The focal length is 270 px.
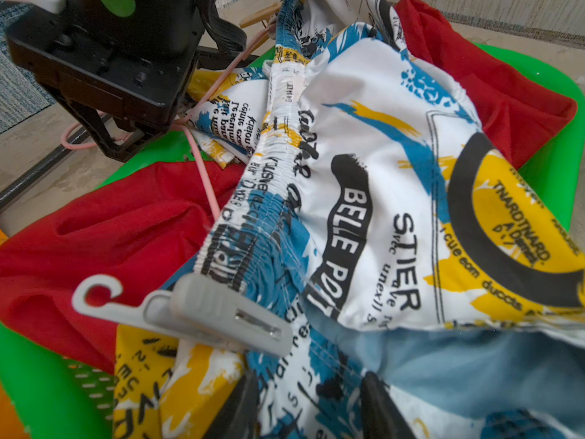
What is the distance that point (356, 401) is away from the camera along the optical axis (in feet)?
0.320

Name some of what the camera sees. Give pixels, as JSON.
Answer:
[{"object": "grey-white clothespin", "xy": [215, 312]}]

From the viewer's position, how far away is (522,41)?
1.083ft

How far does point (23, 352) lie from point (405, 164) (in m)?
0.203

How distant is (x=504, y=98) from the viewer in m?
0.173

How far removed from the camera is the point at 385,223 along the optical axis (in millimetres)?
115

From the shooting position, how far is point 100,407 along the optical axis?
0.451 ft

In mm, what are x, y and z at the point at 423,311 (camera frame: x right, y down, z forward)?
(51, 34, 104)

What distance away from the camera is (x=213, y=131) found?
7.60 inches

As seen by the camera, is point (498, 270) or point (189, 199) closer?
point (498, 270)

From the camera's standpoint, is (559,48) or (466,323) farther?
(559,48)

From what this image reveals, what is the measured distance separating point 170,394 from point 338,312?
64 millimetres

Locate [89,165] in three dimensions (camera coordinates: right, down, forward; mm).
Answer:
(-230, -59, 329)

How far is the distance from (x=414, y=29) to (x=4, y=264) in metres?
0.298

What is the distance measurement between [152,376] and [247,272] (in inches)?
1.90

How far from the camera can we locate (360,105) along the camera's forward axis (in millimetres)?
142

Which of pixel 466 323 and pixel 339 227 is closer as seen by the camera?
pixel 466 323

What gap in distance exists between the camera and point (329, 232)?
12.3 centimetres
